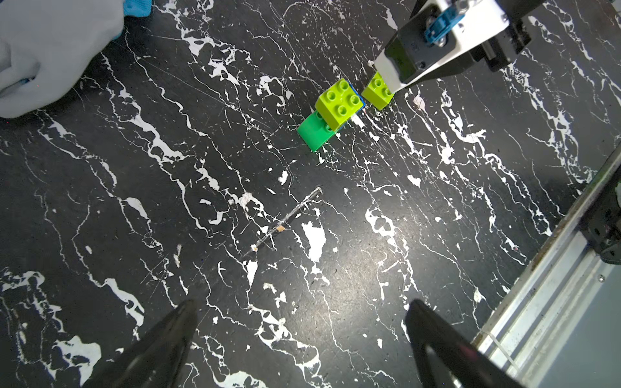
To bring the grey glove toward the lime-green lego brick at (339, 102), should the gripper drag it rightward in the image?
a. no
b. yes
b.

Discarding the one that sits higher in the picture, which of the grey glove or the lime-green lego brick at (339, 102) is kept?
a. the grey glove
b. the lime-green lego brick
b.

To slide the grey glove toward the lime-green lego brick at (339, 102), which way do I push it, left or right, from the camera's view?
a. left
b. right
b.

